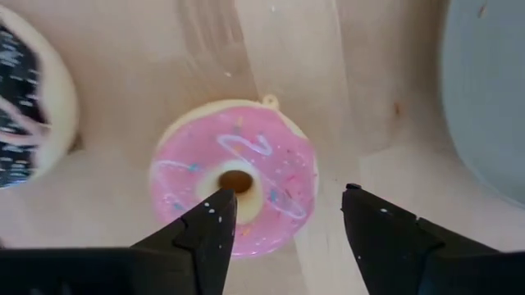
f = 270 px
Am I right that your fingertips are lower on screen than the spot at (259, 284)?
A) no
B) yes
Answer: A)
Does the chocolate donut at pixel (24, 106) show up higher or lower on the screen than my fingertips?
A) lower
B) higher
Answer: B)
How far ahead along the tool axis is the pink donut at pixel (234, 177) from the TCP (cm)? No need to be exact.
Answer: 2 cm.
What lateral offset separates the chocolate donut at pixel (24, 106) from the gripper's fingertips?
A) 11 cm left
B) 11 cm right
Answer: A)
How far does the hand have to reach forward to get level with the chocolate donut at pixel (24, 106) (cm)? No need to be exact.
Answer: 1 cm.
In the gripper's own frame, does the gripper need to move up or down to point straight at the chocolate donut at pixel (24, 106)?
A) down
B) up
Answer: B)
